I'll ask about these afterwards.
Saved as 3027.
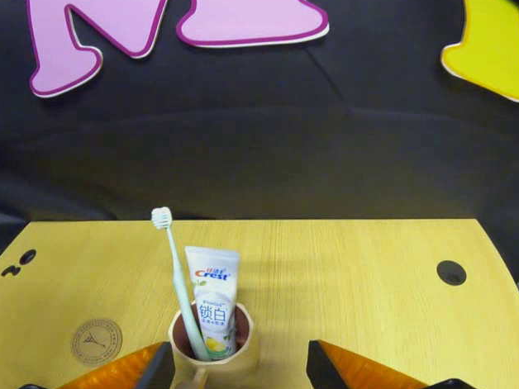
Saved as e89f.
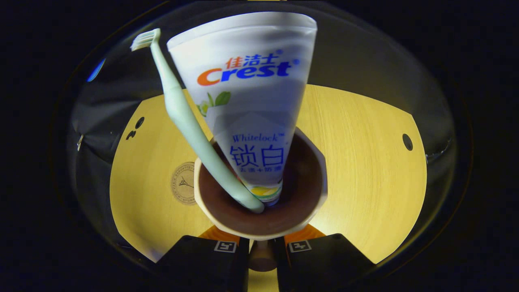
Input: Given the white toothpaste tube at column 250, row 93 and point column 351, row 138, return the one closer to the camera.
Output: white toothpaste tube at column 250, row 93
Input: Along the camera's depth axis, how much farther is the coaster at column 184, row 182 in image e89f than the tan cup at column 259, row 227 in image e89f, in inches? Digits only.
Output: 5.2
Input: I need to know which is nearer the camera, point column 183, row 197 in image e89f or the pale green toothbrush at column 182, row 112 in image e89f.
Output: pale green toothbrush at column 182, row 112 in image e89f
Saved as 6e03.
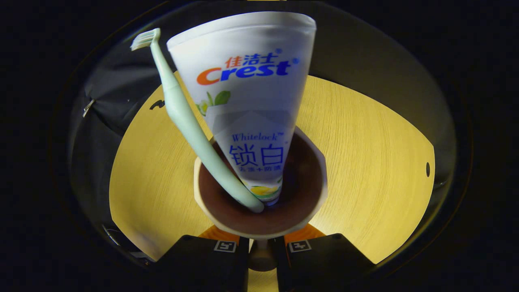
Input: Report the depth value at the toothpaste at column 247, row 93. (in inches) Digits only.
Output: 1.6
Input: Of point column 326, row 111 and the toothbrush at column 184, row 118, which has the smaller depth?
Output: toothbrush at column 184, row 118
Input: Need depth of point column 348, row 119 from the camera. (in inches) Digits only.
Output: 9.5
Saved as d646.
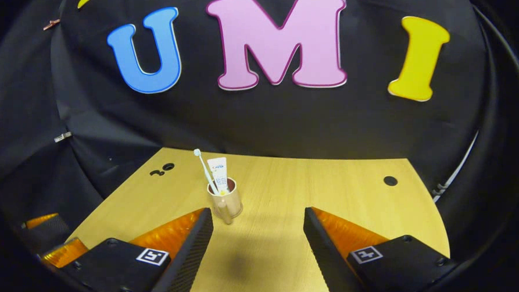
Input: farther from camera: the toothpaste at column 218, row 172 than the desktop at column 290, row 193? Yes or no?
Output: No.
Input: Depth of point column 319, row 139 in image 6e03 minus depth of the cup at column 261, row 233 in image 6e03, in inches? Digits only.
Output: 6.4
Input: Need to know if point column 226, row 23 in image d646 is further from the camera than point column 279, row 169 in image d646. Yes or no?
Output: No.
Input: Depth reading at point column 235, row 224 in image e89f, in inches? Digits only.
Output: 2.9
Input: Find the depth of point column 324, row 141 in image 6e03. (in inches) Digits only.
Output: 9.1
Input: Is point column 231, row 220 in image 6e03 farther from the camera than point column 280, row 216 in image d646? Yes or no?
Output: No.
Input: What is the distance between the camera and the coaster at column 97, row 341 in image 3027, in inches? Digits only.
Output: 10.1
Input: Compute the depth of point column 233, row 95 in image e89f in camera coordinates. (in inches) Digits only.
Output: 1.6
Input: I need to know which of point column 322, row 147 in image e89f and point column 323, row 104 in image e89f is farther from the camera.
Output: point column 323, row 104 in image e89f
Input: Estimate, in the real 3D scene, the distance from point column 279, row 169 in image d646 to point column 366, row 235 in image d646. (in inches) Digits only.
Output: 23.9
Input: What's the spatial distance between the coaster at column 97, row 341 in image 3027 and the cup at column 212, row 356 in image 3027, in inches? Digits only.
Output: 7.7
